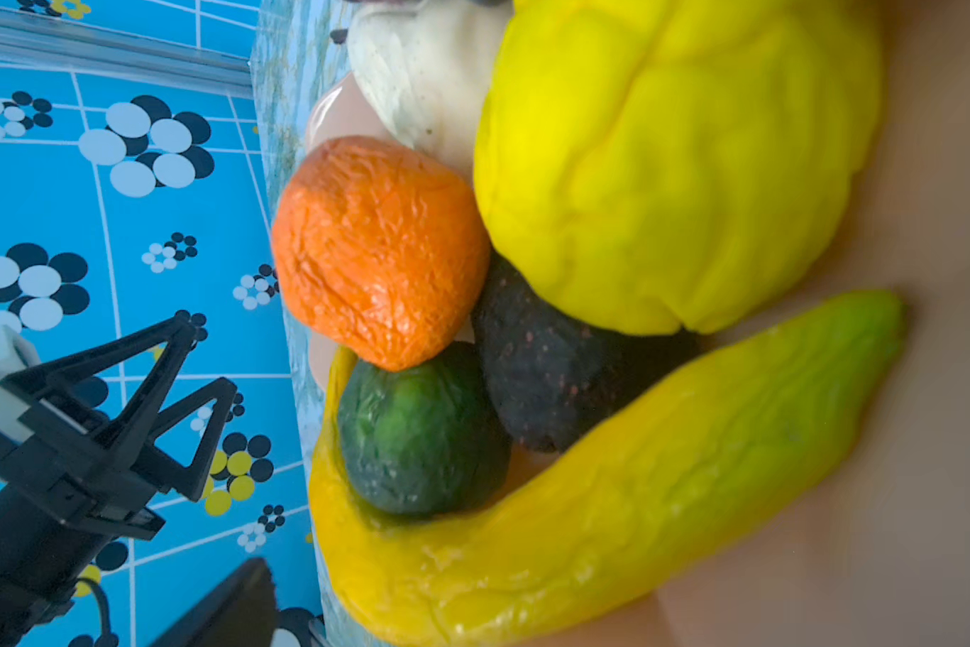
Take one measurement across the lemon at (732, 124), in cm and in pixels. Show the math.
Real size ≈ 5.6 cm
Edges: (496, 64), (865, 158)
Size in the image = sqrt((865 - 496)^2 + (158 - 64)^2) = 381 px
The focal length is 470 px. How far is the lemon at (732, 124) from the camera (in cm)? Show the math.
Distance from the camera = focal length * real size / size in the image = 470 * 5.6 / 381 = 6.9 cm
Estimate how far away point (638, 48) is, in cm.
6.4
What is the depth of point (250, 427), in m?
0.65
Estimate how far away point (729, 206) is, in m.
0.07
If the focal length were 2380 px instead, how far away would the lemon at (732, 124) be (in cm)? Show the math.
Distance from the camera = focal length * real size / size in the image = 2380 * 5.6 / 381 = 35.0 cm
